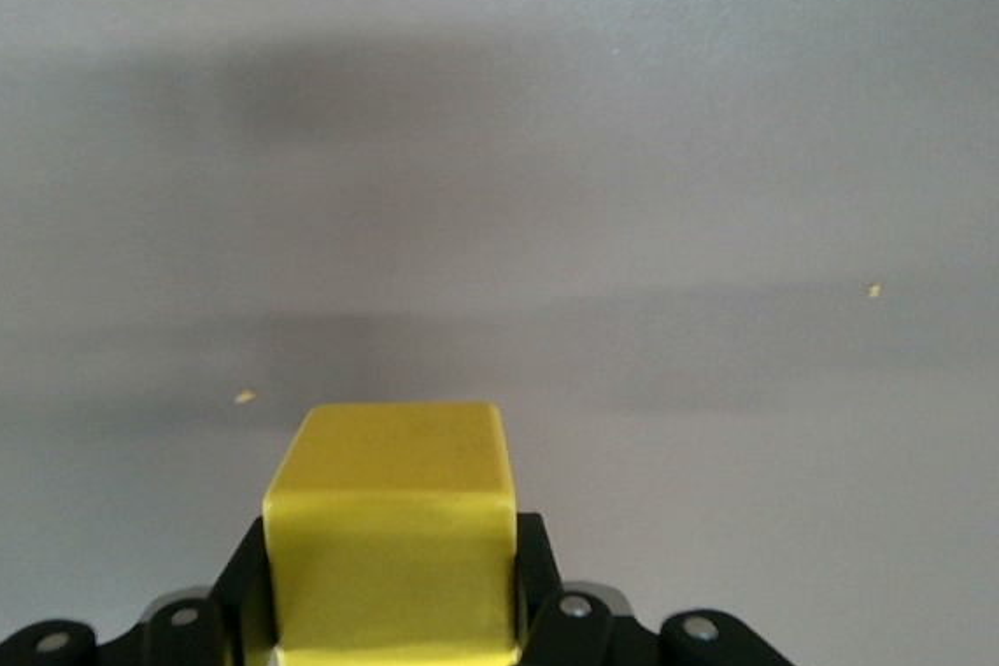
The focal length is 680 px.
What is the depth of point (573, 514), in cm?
30.3
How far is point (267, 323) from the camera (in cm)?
27.5
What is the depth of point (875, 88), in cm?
22.5
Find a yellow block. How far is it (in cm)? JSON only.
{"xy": [389, 549], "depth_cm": 13.3}
